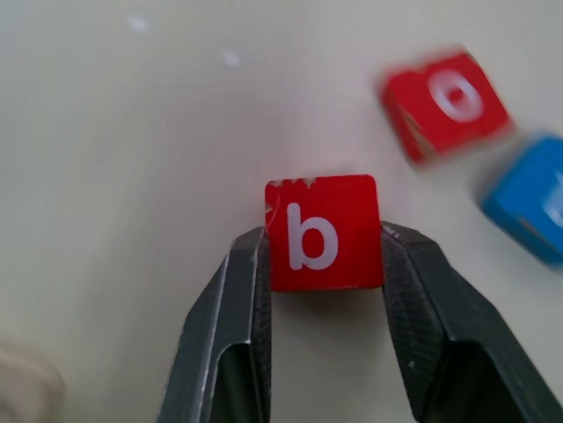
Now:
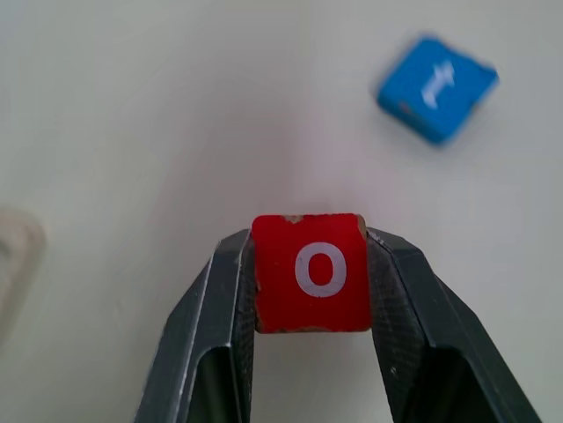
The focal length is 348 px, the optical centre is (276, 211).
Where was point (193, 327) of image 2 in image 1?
on the gripper
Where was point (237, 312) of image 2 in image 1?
on the gripper
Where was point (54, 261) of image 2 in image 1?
[39, 406]
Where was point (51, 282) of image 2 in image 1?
out of view
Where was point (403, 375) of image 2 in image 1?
on the gripper
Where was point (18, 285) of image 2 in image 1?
out of view
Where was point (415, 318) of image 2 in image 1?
on the gripper
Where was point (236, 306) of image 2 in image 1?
on the gripper
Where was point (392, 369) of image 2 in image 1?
on the gripper
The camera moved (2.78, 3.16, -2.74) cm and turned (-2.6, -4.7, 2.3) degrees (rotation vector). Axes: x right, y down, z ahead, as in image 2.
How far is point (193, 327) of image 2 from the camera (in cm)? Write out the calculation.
In image 1: it moves with the camera, so can't triangulate
Estimated depth ≈ 6.2 cm
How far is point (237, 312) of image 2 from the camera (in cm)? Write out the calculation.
In image 1: it moves with the camera, so can't triangulate
Estimated depth ≈ 6.4 cm
